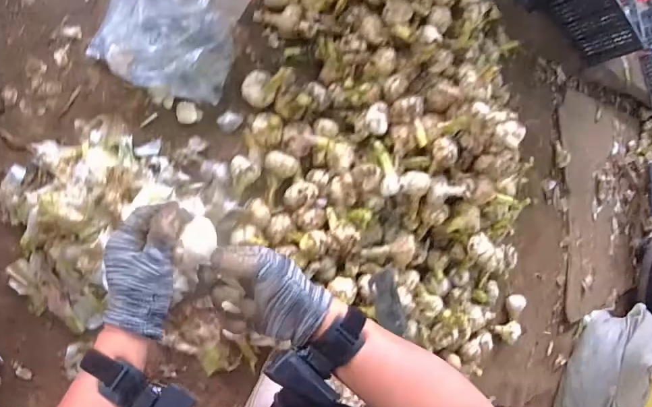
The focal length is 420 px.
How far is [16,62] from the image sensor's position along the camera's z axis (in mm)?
479

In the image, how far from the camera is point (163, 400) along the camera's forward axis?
1.001 ft

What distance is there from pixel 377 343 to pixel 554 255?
91.4 centimetres

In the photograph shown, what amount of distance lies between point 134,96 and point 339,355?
1.564ft

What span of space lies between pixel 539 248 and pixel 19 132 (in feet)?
3.89

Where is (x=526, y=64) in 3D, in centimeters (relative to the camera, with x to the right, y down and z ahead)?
(57.8, -37.0, 102.3)

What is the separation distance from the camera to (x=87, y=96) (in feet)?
1.76

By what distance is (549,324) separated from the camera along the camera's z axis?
104.4 cm

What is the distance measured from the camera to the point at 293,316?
0.36m

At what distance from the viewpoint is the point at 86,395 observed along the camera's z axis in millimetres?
254

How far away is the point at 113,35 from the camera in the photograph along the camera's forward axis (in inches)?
20.78

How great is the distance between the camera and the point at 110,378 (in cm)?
27.3

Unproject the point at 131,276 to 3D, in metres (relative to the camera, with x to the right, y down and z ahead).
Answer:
(-0.153, 0.060, 0.302)

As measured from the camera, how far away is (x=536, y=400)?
1.03 metres

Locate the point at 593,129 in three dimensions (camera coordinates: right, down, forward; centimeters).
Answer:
(94.4, -23.3, 120.7)
